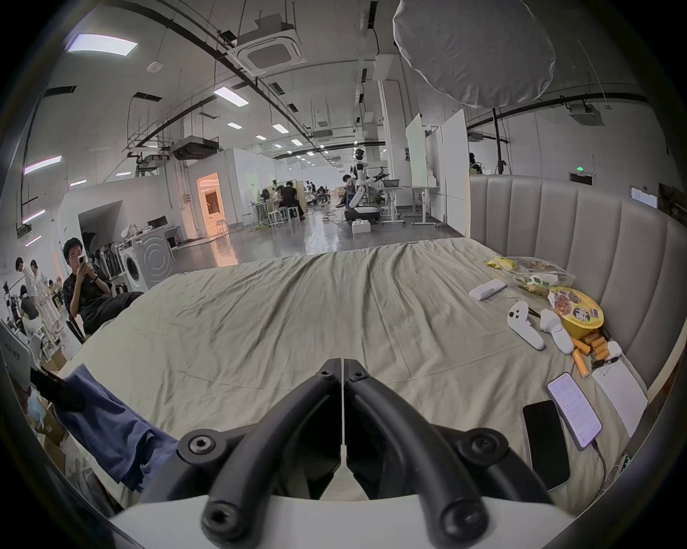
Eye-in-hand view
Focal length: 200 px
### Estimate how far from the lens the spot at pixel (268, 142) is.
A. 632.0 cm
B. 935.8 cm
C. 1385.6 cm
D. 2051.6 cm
A. 632.0 cm

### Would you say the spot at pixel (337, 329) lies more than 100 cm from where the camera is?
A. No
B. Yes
A. No

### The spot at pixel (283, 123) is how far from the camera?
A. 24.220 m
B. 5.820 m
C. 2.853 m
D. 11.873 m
B. 5.820 m

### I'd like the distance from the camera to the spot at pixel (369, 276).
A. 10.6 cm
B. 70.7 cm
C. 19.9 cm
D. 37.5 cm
B. 70.7 cm

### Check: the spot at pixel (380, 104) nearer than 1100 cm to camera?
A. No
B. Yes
B. Yes

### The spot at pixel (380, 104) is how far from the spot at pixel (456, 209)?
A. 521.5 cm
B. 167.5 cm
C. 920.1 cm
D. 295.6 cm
A. 521.5 cm

